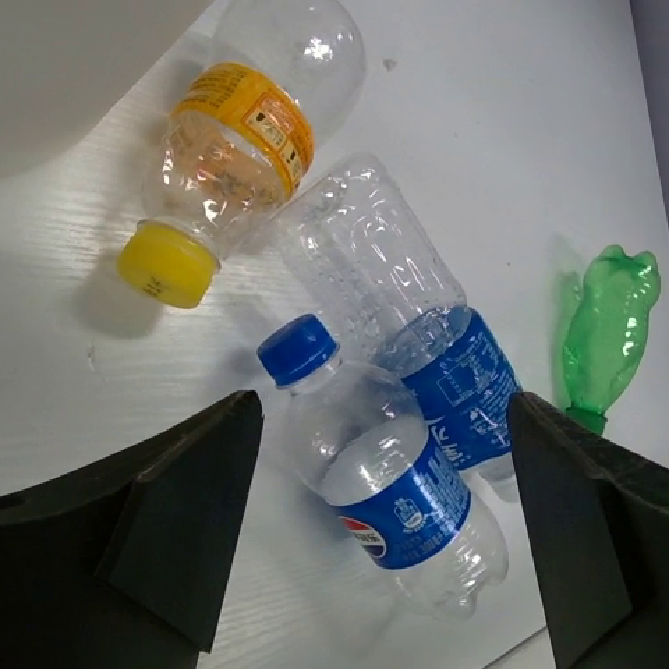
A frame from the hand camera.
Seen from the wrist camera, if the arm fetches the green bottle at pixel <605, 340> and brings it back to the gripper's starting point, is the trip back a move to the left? yes
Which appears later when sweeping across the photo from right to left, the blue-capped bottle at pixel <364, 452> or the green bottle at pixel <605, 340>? the blue-capped bottle
